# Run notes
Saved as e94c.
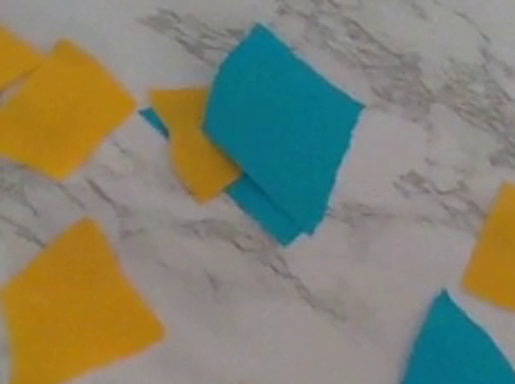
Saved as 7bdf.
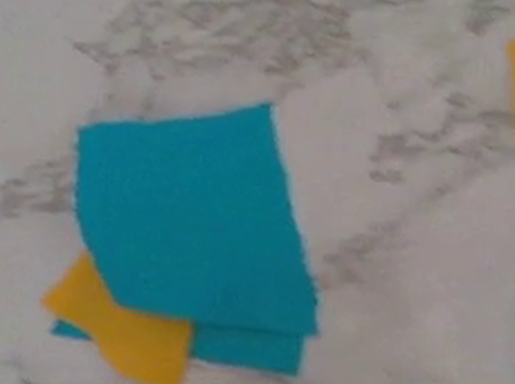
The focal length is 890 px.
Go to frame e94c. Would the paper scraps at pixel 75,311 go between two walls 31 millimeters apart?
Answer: No
